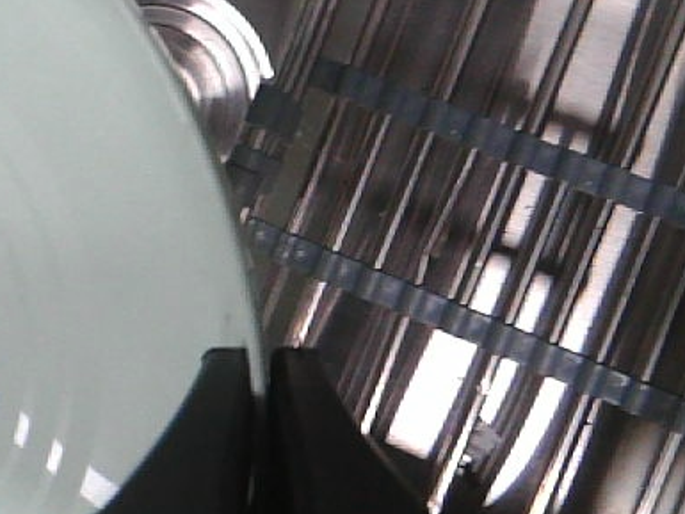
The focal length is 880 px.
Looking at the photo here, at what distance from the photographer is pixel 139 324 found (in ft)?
0.484

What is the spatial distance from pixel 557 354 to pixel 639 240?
5.3cm

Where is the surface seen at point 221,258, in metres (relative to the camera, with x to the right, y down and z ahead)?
(-0.019, 0.000, 0.137)

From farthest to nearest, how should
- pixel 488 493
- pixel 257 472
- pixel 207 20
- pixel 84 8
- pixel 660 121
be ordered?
1. pixel 207 20
2. pixel 488 493
3. pixel 660 121
4. pixel 84 8
5. pixel 257 472

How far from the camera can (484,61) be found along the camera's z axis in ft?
1.125

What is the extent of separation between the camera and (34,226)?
150mm

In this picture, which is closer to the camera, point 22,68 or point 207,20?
point 22,68

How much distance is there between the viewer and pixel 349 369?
0.364m

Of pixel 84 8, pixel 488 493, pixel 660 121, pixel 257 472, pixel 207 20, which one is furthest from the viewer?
pixel 207 20

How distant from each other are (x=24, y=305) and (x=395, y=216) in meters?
0.207

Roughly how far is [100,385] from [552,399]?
24.3cm

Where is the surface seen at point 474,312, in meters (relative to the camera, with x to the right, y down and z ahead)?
(0.051, 0.021, 0.349)

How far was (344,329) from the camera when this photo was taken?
14.24 inches

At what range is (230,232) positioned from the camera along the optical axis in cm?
13.4

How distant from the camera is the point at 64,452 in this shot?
157 mm

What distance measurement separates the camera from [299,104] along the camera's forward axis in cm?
30.0

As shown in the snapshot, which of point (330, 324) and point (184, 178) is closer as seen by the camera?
point (184, 178)

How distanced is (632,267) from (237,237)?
0.243 m

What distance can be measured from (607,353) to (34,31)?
10.56 inches

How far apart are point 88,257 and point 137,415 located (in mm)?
29

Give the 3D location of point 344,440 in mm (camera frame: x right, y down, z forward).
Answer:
(0, 19, 93)

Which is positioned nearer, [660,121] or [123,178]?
[123,178]

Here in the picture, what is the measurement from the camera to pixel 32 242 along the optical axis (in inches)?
5.95
